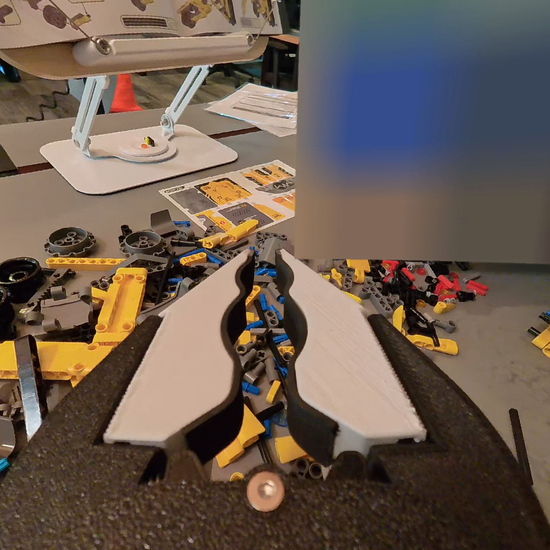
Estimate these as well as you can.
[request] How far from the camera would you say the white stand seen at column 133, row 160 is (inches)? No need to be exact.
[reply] 16 in
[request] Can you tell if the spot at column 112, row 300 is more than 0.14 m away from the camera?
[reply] yep
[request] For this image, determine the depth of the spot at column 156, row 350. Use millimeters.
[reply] 82 mm
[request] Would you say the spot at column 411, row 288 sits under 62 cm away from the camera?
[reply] yep
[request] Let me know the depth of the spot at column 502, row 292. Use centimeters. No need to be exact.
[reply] 31 cm
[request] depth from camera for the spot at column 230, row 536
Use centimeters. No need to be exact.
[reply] 5 cm
